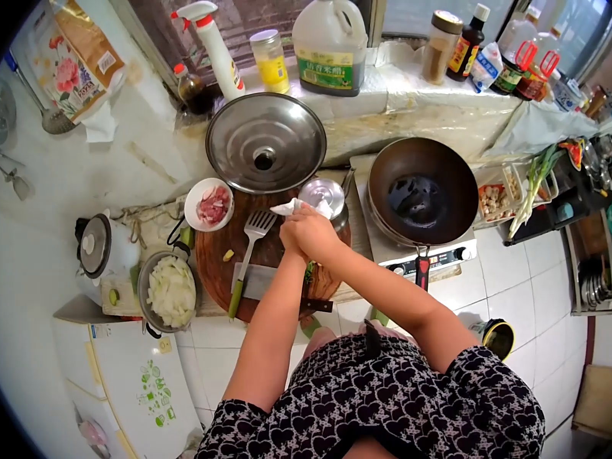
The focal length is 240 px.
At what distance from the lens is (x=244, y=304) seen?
0.61 meters

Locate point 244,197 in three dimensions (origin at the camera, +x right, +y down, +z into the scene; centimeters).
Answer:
(-18.7, -9.6, 70.1)

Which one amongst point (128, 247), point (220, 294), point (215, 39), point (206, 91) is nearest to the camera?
point (215, 39)

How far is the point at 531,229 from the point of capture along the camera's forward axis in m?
0.88

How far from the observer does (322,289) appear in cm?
60.2

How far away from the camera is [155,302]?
0.67 meters

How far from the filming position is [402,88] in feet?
1.45

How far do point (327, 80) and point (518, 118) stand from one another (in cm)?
68.7

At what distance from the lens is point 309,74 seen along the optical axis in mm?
412

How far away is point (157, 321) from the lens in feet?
2.17

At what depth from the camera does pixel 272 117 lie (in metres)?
0.57

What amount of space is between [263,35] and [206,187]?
466 millimetres

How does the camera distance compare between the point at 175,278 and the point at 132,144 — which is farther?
the point at 175,278

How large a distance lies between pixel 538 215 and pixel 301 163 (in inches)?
54.35

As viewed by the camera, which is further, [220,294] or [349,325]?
[349,325]

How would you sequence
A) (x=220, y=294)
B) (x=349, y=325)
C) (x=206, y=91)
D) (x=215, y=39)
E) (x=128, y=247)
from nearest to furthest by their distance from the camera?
1. (x=215, y=39)
2. (x=206, y=91)
3. (x=220, y=294)
4. (x=128, y=247)
5. (x=349, y=325)

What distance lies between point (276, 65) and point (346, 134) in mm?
299

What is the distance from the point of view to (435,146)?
599 millimetres

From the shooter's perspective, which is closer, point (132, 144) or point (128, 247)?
point (132, 144)

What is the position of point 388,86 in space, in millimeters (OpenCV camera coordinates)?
(186, -333, 448)

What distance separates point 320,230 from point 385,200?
0.34 metres

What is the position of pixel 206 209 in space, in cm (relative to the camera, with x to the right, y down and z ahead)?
(-28.7, -5.5, 63.3)

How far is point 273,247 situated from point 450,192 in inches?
20.88
